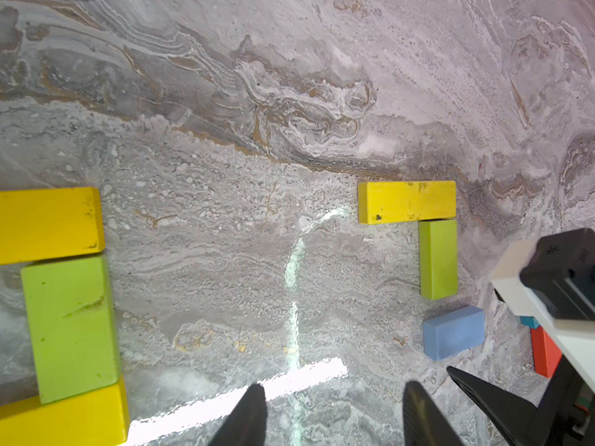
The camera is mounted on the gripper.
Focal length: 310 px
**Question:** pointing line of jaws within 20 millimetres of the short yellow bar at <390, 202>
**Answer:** No.

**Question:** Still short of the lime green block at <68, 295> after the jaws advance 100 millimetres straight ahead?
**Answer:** No.

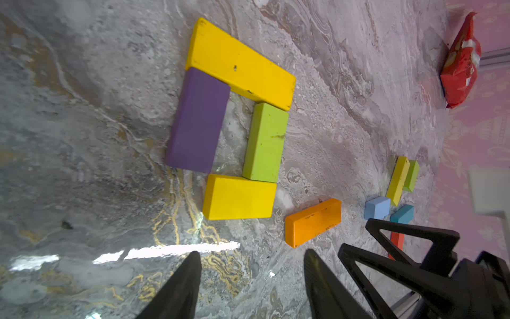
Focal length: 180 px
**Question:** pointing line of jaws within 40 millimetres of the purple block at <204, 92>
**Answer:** No.

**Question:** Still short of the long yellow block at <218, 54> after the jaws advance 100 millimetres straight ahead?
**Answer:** No.

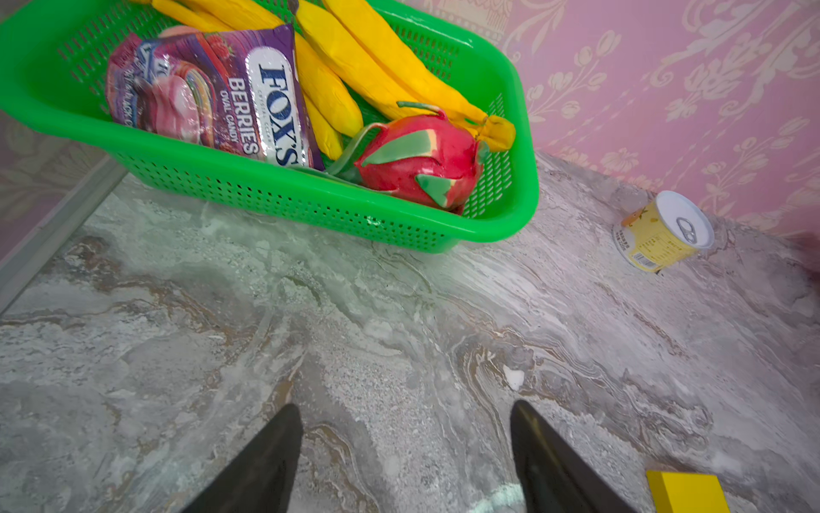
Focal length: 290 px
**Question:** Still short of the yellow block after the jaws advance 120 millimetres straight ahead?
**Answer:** No.

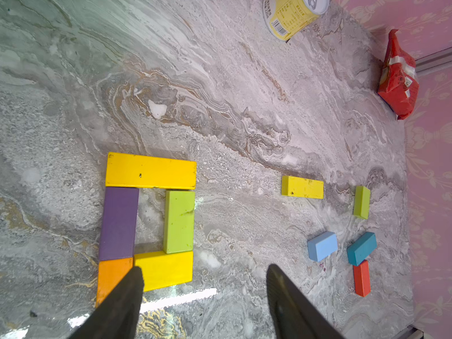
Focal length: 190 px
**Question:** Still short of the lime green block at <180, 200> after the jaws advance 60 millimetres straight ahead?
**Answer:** Yes.

